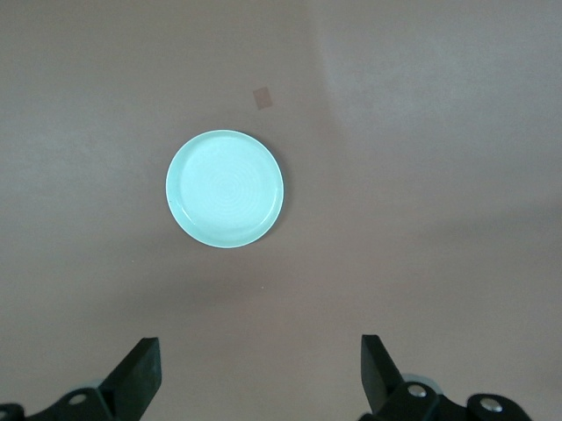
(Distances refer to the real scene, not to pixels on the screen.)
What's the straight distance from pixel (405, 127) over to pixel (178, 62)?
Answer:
Around 0.358 m.
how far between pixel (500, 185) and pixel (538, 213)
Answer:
Around 0.077 m.
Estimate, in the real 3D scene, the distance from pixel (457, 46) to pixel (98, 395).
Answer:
Around 0.586 m.
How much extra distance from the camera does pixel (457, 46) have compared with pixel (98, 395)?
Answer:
Around 0.389 m.
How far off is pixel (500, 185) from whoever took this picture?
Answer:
Around 0.526 m.
